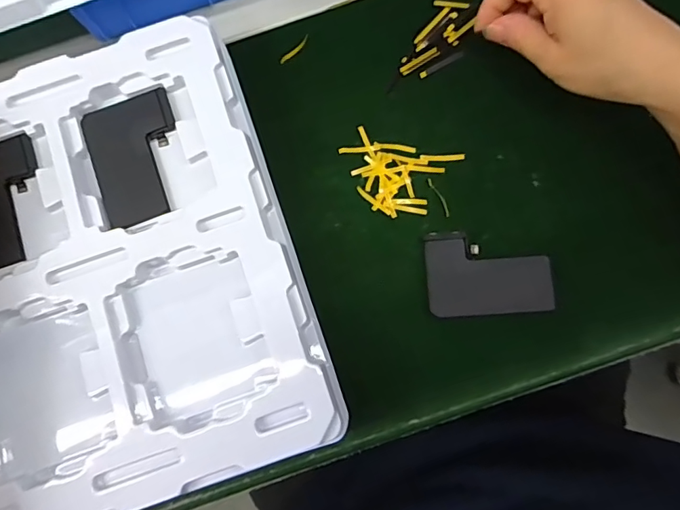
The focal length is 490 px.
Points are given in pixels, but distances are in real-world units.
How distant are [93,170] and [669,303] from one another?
378 mm

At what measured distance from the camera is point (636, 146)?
1.023 feet

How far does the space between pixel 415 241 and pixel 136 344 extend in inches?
7.32

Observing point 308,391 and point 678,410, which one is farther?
point 678,410

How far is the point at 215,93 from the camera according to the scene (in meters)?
0.306

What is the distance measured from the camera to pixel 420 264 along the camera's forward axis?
1.054ft

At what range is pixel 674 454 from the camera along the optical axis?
28.7 cm

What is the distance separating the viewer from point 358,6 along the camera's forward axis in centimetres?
36.5

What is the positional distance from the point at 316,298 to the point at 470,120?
16.3 centimetres

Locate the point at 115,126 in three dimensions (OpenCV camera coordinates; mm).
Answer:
(-143, -82, 314)

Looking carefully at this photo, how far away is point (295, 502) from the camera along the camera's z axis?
0.493 metres

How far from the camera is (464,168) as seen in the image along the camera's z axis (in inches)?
13.18

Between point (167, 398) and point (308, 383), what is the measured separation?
84mm

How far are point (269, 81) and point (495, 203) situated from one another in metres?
0.183

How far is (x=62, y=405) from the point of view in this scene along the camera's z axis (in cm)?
30.5

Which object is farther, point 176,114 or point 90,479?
point 176,114

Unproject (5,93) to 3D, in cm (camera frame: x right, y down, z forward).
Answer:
(-21.4, -10.4, 31.6)

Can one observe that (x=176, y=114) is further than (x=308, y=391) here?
Yes

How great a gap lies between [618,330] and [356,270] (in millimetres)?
172

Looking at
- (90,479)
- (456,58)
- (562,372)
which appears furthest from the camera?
(456,58)

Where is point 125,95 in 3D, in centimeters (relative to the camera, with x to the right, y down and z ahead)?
(-14.0, -10.4, 32.0)

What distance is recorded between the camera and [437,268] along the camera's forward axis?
0.319 metres

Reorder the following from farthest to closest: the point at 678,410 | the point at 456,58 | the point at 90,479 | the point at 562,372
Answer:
1. the point at 678,410
2. the point at 456,58
3. the point at 562,372
4. the point at 90,479
